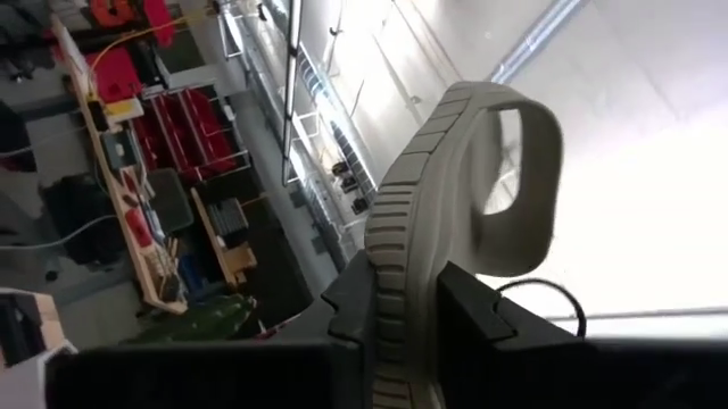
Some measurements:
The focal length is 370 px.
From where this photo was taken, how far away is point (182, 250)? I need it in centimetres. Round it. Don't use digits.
Four hundred fifty-five centimetres.
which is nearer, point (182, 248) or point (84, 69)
Point (84, 69).
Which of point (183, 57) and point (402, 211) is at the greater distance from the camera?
Point (183, 57).
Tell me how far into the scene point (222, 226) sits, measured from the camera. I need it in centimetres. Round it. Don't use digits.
Four hundred eighty-nine centimetres.
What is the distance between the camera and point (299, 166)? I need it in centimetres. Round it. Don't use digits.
Five hundred fifty-nine centimetres.
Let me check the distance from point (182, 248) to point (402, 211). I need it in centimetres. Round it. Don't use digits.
Five hundred six centimetres.
